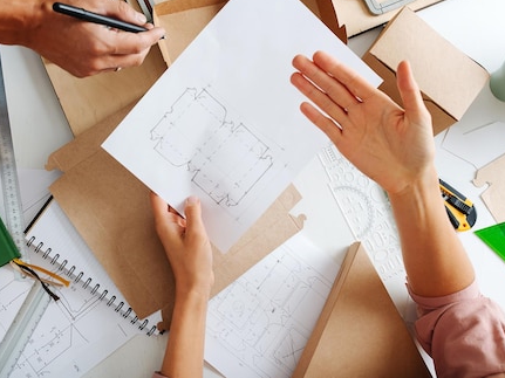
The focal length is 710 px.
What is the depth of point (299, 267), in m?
0.939
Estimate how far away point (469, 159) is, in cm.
98.2
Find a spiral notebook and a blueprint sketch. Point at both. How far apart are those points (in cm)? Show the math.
Spiral notebook: at (77, 265), depth ≈ 90.7 cm
Blueprint sketch: at (236, 103), depth ≈ 89.5 cm
Gap across the image ≈ 29.0 cm
Depth gap = 90.7 - 89.5 = 1.2 cm
Total distance = sqrt(gap across the image^2 + depth gap^2) = sqrt(29.0^2 + 1.2^2) = 29.0 cm
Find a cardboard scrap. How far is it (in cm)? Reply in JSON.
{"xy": [135, 229], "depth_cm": 90.7}
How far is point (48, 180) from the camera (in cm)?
92.7
